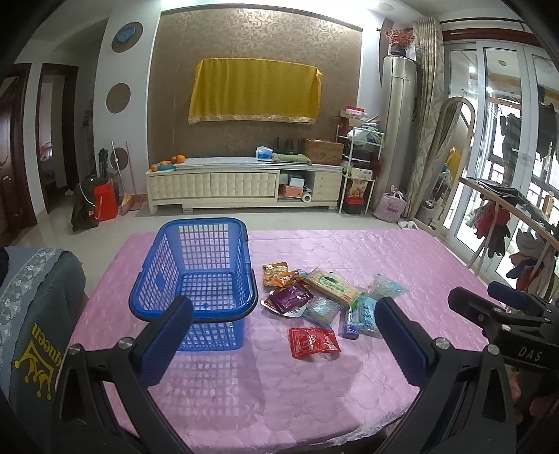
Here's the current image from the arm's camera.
Q: camera to the surface at (237, 68) distance pls
(in meters) Answer in JSON.
A: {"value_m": 1.37}
Q: camera to the surface at (266, 321) distance pls
(in meters) Answer in JSON.
A: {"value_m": 0.37}
Q: camera to the surface at (122, 127) distance pls
(in meters) Answer in JSON.
A: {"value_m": 1.38}
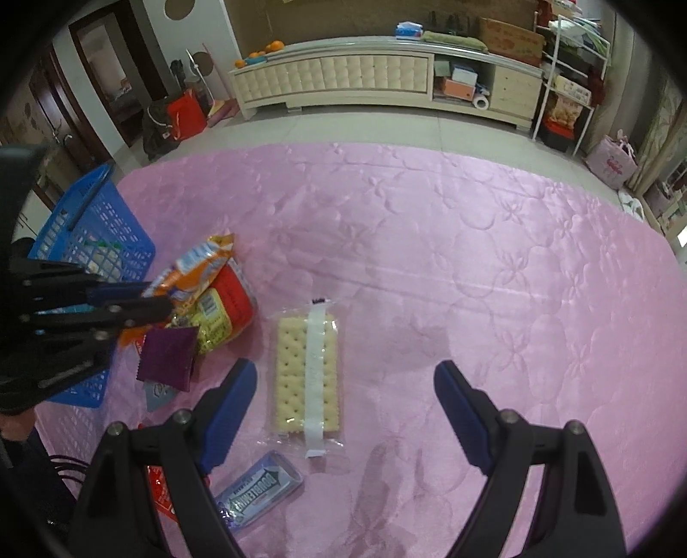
Q: camera to the surface at (142, 377) distance pls
(in meters) Answer in JSON.
A: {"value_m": 0.17}
Q: camera to the surface at (293, 332) distance pls
(in meters) Answer in JSON.
A: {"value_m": 0.17}
Q: camera to the surface at (383, 180) distance pls
(in meters) Answer in JSON.
A: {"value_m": 0.25}
